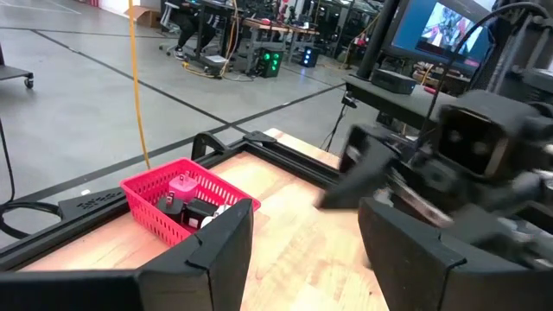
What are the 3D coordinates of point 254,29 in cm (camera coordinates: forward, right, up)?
(440.9, -38.5, 204.3)

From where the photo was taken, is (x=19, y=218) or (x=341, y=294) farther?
(x=19, y=218)

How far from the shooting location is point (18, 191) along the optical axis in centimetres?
144.6

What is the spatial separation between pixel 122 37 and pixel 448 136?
19.005ft

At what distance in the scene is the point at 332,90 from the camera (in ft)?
16.36

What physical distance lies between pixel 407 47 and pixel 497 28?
0.52m

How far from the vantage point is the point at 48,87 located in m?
2.53

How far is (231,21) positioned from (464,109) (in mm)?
4659

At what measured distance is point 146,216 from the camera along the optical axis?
14.03 inches

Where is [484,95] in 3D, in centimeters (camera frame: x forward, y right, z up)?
(20.4, 15.1, 4.7)

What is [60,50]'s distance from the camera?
11.421ft

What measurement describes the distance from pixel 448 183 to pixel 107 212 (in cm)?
38.8

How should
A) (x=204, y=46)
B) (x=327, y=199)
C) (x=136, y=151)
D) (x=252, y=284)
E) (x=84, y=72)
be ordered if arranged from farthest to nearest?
(x=204, y=46) > (x=84, y=72) > (x=136, y=151) > (x=252, y=284) > (x=327, y=199)

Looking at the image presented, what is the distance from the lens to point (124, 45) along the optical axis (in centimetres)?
442.4

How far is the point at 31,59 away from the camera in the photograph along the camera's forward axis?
3009 millimetres

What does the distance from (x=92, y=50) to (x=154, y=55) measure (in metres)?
0.83

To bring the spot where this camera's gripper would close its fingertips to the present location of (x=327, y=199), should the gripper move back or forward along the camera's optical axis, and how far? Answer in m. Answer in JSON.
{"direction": "forward", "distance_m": 0.089}

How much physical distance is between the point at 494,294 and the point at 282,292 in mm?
330

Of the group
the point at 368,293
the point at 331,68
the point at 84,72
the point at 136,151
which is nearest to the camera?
the point at 368,293

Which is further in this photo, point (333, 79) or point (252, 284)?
point (333, 79)

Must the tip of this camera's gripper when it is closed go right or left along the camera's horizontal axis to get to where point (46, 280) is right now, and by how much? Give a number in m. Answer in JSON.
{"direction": "left", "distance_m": 0.040}

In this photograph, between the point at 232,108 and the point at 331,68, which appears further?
the point at 331,68

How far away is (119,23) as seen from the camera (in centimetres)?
534.8

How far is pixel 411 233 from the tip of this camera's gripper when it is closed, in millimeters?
44

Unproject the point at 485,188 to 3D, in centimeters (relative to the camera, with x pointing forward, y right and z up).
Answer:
(19.5, 14.5, -2.1)

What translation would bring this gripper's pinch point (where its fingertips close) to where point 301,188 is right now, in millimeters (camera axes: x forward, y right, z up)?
(448, 34, -40)

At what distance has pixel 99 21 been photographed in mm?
5107
